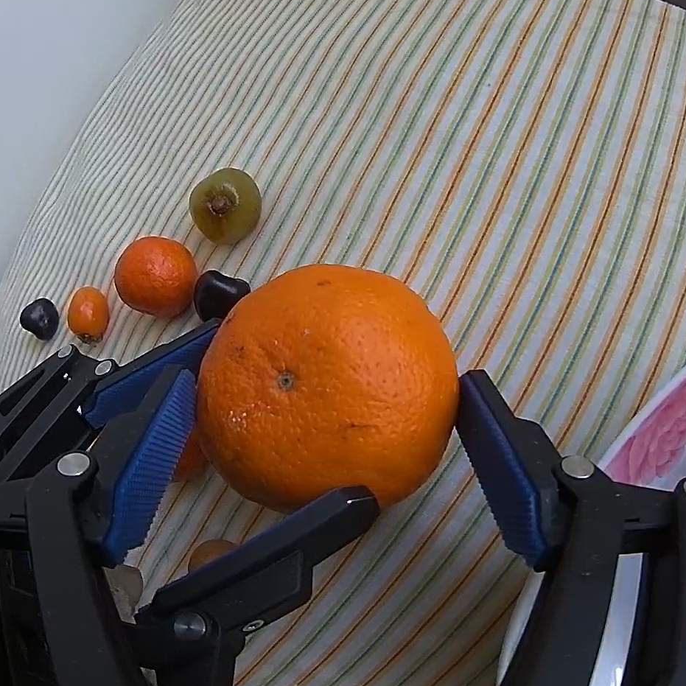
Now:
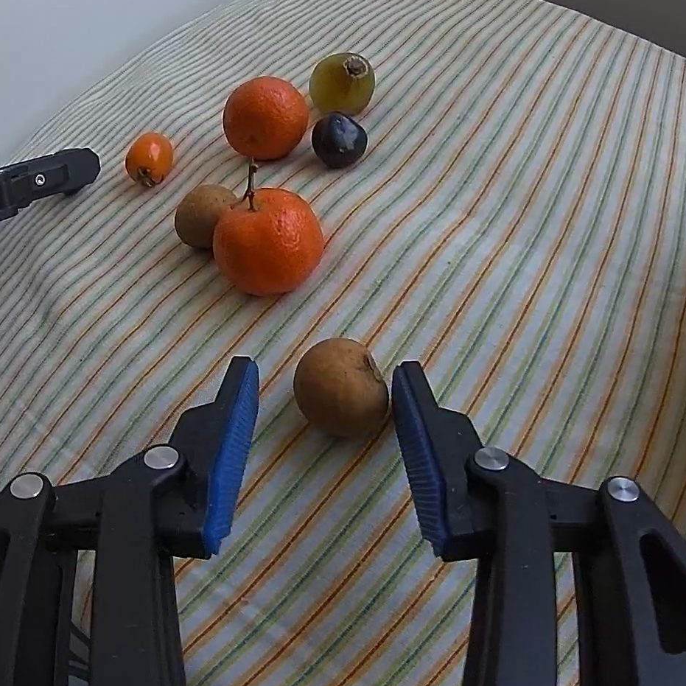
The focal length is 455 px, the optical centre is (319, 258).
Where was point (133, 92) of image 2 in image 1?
[74, 200]
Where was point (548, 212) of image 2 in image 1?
hidden
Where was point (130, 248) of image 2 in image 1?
hidden
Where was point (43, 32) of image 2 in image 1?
out of view
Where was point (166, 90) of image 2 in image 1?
[96, 200]
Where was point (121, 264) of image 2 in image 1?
hidden
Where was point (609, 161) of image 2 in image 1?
[533, 290]
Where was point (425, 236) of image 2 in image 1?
hidden
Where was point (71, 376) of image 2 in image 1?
hidden
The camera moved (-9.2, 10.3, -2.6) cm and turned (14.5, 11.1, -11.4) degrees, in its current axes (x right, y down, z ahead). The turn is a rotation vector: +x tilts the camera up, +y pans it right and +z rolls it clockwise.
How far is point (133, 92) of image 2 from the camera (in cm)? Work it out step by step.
In image 1: (74, 200)
Lens distortion: too large to triangulate
Depth ≈ 27.8 cm
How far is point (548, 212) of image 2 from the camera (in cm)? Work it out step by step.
In image 1: hidden, so can't triangulate
Depth ≈ 16.2 cm
